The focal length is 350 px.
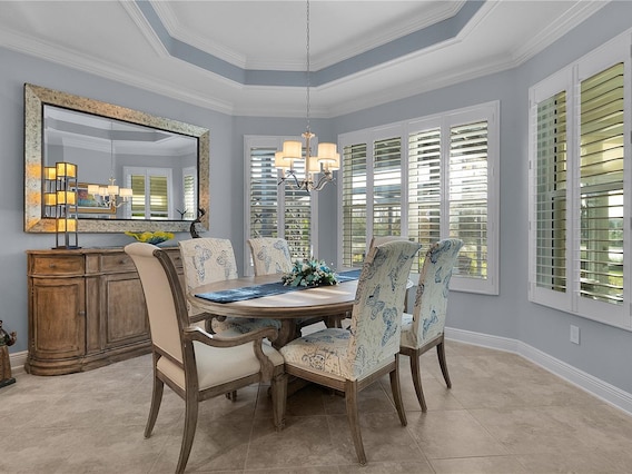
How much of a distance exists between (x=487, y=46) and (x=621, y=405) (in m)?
3.02

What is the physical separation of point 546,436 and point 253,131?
14.2 feet

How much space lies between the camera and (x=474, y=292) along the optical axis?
364 cm

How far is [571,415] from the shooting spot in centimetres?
224

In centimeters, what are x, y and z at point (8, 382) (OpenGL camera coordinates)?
(-232, -109, -269)

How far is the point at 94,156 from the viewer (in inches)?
135

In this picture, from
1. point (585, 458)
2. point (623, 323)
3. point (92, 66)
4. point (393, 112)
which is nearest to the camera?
point (585, 458)

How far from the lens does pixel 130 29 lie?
9.55 feet

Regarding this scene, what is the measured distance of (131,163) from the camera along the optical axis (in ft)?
12.2

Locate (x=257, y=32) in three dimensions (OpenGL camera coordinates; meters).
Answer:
(-0.57, 2.00, -3.46)

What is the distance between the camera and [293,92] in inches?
167

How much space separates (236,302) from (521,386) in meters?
2.24

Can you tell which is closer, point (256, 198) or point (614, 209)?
point (614, 209)

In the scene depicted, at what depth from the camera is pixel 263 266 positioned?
10.7 feet

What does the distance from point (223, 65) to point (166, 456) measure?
3.65 meters

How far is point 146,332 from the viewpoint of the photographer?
3.36 meters

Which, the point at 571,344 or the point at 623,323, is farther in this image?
the point at 571,344

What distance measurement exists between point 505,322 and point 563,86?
84.5 inches

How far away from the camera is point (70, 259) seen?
2.93m

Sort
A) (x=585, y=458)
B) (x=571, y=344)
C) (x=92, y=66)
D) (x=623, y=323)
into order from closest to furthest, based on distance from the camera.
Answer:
(x=585, y=458)
(x=623, y=323)
(x=571, y=344)
(x=92, y=66)

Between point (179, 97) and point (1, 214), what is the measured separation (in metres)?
2.14

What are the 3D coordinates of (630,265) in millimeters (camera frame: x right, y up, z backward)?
(2018, -182, -2241)

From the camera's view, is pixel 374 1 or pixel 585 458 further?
pixel 374 1
